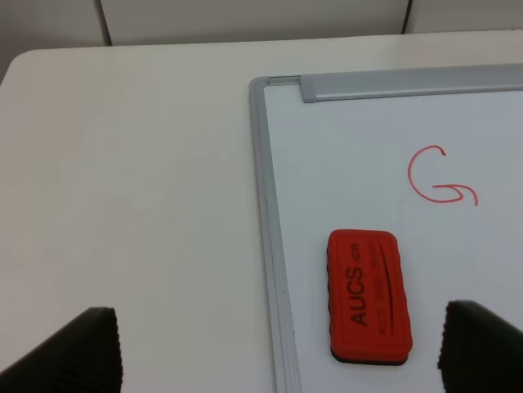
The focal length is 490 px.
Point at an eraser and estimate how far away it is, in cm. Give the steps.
Position in the image: (368, 294)
Opposite edges: (366, 230), (372, 363)
Size in pixels = √((372 - 366)² + (363 - 230)²) = 133 px
Actual size ≈ 10.9 cm
Depth = focal length × actual size / size in pixels = 490 × 10.9 / 133 = 40.2 cm
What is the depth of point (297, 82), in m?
0.590
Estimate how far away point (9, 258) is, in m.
0.425
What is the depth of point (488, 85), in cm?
58.7
